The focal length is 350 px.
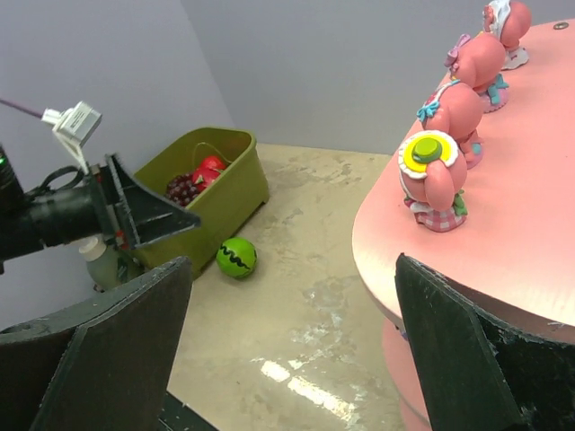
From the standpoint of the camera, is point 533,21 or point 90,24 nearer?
point 533,21

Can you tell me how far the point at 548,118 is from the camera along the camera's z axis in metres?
0.267

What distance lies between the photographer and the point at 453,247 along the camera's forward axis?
21.5 centimetres

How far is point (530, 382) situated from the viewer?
63mm

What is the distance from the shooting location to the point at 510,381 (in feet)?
0.228

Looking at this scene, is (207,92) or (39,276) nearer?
(39,276)

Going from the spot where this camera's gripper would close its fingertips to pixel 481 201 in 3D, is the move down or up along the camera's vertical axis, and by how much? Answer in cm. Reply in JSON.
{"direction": "up", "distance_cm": 3.1}

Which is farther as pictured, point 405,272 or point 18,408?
point 405,272

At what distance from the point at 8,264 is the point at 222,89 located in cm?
70.2

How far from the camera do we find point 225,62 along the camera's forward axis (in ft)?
3.218

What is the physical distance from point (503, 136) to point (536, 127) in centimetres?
2.4

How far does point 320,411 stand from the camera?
1.681ft

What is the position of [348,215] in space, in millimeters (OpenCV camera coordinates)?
(118, -13, 783)

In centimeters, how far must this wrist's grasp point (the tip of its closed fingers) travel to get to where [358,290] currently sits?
51.4

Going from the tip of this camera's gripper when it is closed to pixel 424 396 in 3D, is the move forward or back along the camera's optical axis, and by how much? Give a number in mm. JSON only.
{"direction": "back", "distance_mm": 33}

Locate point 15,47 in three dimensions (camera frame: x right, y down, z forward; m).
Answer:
(-0.532, -0.332, 0.667)

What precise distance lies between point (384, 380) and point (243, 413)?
22.1 centimetres

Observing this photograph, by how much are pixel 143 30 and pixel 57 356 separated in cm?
98.4

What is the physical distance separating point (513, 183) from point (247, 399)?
0.499 m

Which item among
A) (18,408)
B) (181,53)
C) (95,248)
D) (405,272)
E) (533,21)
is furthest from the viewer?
(181,53)

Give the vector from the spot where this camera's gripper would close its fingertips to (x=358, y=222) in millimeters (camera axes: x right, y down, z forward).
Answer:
(48, -17, 108)

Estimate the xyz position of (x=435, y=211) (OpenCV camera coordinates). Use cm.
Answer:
(8.8, -0.6, 22.0)

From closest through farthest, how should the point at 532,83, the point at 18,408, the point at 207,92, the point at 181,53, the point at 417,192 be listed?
the point at 18,408, the point at 417,192, the point at 532,83, the point at 181,53, the point at 207,92

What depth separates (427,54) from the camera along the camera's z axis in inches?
26.73

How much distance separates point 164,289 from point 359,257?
14.4cm

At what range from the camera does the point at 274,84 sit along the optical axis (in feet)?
3.092

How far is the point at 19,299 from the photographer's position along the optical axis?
741mm
